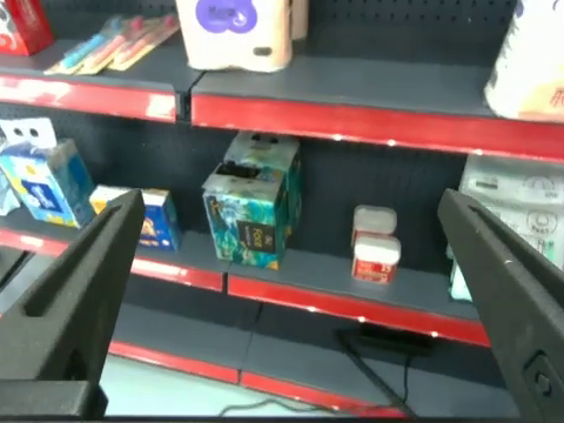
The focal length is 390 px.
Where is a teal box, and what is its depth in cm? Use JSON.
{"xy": [45, 170], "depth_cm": 76.1}
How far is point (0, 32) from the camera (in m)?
0.610
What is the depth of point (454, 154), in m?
0.767
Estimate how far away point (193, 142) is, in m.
0.899
